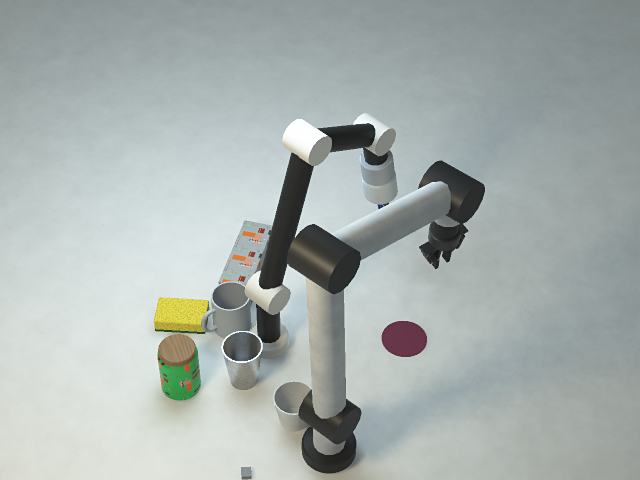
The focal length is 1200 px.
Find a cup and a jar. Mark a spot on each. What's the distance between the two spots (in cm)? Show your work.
Cup: at (242, 358), depth ~ 257.8 cm
Jar: at (179, 367), depth ~ 245.7 cm
Gap in the image plane ~ 12.2 cm
Depth gap = 257.8 - 245.7 = 12.1 cm
Distance = sqrt(gap in the image plane**2 + depth gap**2) = sqrt(12.2**2 + 12.1**2) = 17.2 cm
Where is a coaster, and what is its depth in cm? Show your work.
Position in the image: (404, 339)
Edge pixels: (381, 339), (426, 339)
Apparent size = 426 - 381 = 45 px
Actual size ~ 10.0 cm
Distance from the camera = focal length * actual size / apparent size = 1200 * 10.0 / 45 = 266.7 cm
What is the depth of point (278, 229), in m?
2.416
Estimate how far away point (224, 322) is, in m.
2.616
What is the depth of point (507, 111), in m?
3.218
